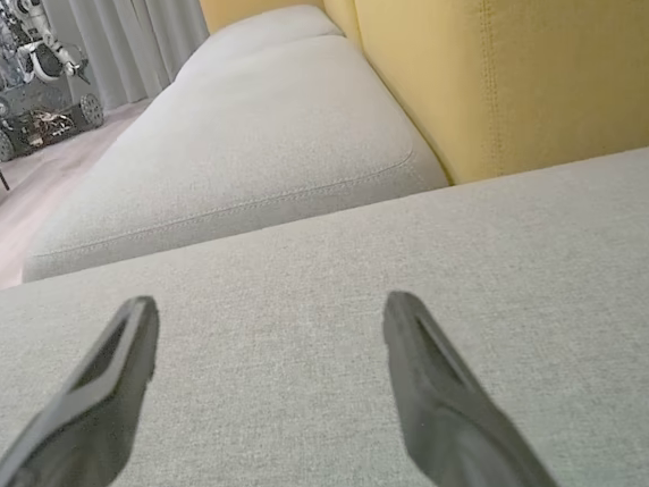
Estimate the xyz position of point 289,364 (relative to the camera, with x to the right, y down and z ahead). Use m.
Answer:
(-0.018, 0.064, 0.292)

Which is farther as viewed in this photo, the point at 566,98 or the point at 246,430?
the point at 566,98

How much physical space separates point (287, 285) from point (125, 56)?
377.4cm

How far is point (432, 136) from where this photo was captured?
758 millimetres

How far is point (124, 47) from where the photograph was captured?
3.639m

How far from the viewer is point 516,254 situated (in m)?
0.343

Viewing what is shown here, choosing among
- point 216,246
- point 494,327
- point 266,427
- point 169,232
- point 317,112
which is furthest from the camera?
point 317,112

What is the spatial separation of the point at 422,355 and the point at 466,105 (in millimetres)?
571

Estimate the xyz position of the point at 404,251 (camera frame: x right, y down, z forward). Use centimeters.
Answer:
(5.1, 0.6, 37.3)

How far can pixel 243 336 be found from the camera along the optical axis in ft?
1.060

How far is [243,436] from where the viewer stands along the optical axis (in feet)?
0.837

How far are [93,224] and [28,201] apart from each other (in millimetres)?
1787

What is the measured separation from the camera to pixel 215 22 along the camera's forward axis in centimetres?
287.3

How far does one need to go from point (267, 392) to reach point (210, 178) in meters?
0.469

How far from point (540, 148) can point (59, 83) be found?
3.327 meters

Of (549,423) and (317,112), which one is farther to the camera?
(317,112)

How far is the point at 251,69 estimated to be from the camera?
1.261 metres

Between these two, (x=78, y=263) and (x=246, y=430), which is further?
(x=78, y=263)

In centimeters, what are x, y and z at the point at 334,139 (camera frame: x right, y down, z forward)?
(1.1, -13.2, 72.1)

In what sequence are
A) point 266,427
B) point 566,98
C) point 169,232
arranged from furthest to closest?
point 169,232
point 566,98
point 266,427

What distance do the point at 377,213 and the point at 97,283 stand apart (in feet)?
0.791

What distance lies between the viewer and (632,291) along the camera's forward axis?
0.963 ft

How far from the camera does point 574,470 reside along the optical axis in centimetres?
21.1
